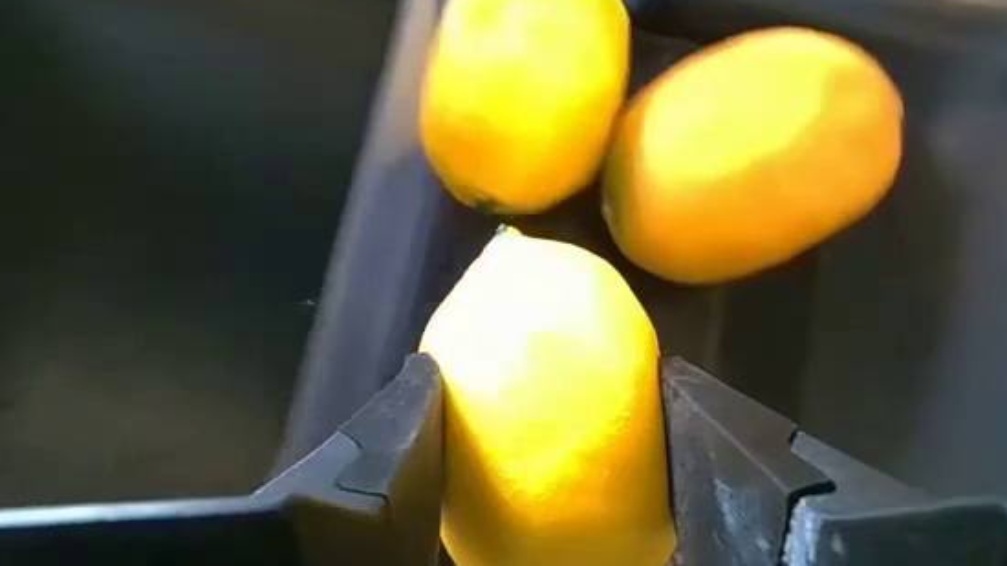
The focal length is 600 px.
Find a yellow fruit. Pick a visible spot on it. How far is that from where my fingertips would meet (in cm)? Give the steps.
Where the fingertips would meet: at (565, 382), depth ≈ 10.9 cm
Yellow fruit: at (757, 152), depth ≈ 13.1 cm
Forward = object depth - fingertip depth = 13.1 - 10.9 = 2.2 cm
Right of the fingertips ≈ 4.4 cm
Down from the fingertips ≈ -4.7 cm
Total distance = √(forward² + right² + down²) = √(2.2² + 4.4² + (-4.7)²) = 6.8 cm
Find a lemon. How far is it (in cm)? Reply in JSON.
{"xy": [541, 337], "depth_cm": 9.7}
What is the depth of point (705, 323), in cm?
17.8
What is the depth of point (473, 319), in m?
0.102
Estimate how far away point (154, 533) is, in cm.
3.4
